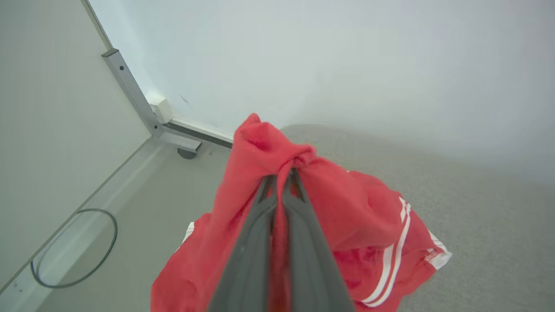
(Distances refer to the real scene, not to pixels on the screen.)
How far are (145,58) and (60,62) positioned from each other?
0.649ft

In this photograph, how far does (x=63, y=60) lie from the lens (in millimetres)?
468

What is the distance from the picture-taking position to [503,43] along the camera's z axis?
307 millimetres

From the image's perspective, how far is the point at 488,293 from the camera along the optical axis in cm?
22.4

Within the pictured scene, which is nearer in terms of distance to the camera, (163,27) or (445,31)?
(445,31)

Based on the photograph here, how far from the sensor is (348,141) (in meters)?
0.527

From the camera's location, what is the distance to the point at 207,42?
0.493 metres

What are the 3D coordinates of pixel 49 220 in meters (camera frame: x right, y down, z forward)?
(-0.612, 0.148, 0.521)

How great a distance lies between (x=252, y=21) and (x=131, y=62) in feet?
1.459

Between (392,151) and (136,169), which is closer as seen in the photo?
(392,151)

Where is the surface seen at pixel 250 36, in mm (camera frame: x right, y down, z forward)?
(-60, -284, 451)

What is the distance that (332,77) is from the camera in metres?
0.445

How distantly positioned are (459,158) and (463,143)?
39mm

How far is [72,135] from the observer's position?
0.529m

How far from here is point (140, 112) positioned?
68.4 centimetres

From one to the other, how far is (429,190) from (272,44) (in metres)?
0.414

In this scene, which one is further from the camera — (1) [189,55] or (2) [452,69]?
(1) [189,55]

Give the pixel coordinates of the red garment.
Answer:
[347, 208]
